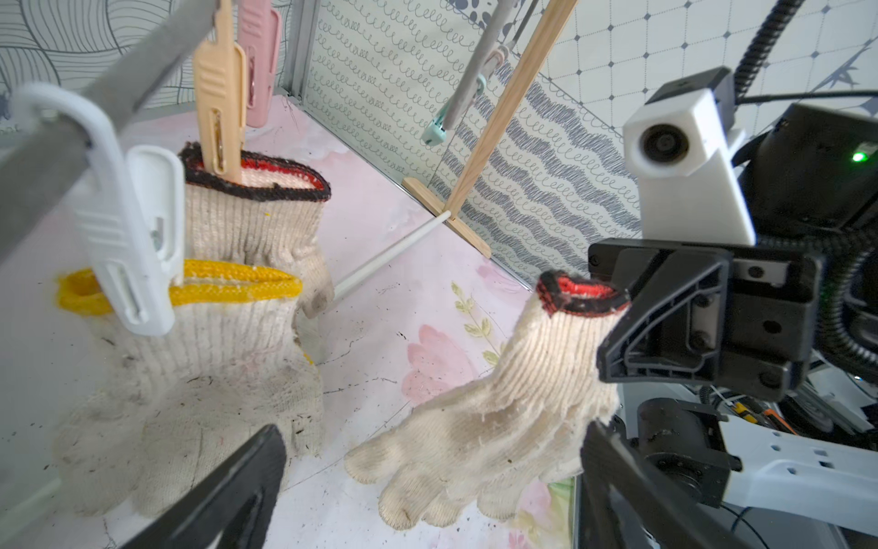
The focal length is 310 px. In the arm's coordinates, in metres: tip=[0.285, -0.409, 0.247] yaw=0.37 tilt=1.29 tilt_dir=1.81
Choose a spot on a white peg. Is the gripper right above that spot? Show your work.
White peg: pixel (128, 227)
Going straight down, the gripper lands at: (309, 536)
Offset right in the picture ≈ -0.093 m
Offset up in the picture ≈ 0.031 m
Picture right, in the arm's axes = (cos(yaw), sin(yaw)) = (cos(0.37), sin(0.37)) = (0.932, 0.362)
Picture up, in the arm's axes = (-sin(yaw), cos(yaw)) = (-0.362, 0.932)
Move = offset right × picture right + offset up × picture up = -0.093 × (0.932, 0.362) + 0.031 × (-0.362, 0.932) = (-0.098, -0.005) m
New position = tip + move = (0.285, -0.409) + (-0.098, -0.005) = (0.187, -0.414) m
Distance to move = √((-0.098)² + (-0.005)²) = 0.098 m
Lined up (within 0.02 m)? 0.098 ≥ 0.02, so no
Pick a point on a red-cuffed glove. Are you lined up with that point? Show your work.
Red-cuffed glove: pixel (257, 223)
Going straight down, the gripper lands at: (309, 536)
Offset right in the picture ≈ -0.086 m
Offset up in the picture ≈ 0.100 m
Picture right, in the arm's axes = (cos(yaw), sin(yaw)) = (cos(0.37), sin(0.37)) = (0.932, 0.362)
Picture up, in the arm's axes = (-sin(yaw), cos(yaw)) = (-0.362, 0.932)
Move = offset right × picture right + offset up × picture up = -0.086 × (0.932, 0.362) + 0.100 × (-0.362, 0.932) = (-0.116, 0.062) m
New position = tip + move = (0.285, -0.409) + (-0.116, 0.062) = (0.169, -0.347) m
Distance to move = √((-0.116)² + 0.062²) = 0.132 m
Lined up (within 0.02 m)? 0.132 ≥ 0.02, so no
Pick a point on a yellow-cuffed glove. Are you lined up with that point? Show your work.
Yellow-cuffed glove: pixel (190, 341)
Going straight down, the gripper lands at: (309, 536)
Offset right in the picture ≈ -0.087 m
Offset up in the picture ≈ 0.036 m
Picture right, in the arm's axes = (cos(yaw), sin(yaw)) = (cos(0.37), sin(0.37)) = (0.932, 0.362)
Picture up, in the arm's axes = (-sin(yaw), cos(yaw)) = (-0.362, 0.932)
Move = offset right × picture right + offset up × picture up = -0.087 × (0.932, 0.362) + 0.036 × (-0.362, 0.932) = (-0.094, 0.002) m
New position = tip + move = (0.285, -0.409) + (-0.094, 0.002) = (0.191, -0.407) m
Distance to move = √((-0.094)² + 0.002²) = 0.094 m
Lined up (within 0.02 m)? 0.094 ≥ 0.02, so no
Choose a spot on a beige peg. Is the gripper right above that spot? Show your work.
Beige peg: pixel (222, 94)
Going straight down, the gripper lands at: (309, 536)
Offset right in the picture ≈ -0.102 m
Offset up in the picture ≈ 0.097 m
Picture right, in the arm's axes = (cos(yaw), sin(yaw)) = (cos(0.37), sin(0.37)) = (0.932, 0.362)
Picture up, in the arm's axes = (-sin(yaw), cos(yaw)) = (-0.362, 0.932)
Move = offset right × picture right + offset up × picture up = -0.102 × (0.932, 0.362) + 0.097 × (-0.362, 0.932) = (-0.130, 0.053) m
New position = tip + move = (0.285, -0.409) + (-0.130, 0.053) = (0.155, -0.356) m
Distance to move = √((-0.130)² + 0.053²) = 0.140 m
Lined up (within 0.02 m)? 0.140 ≥ 0.02, so no
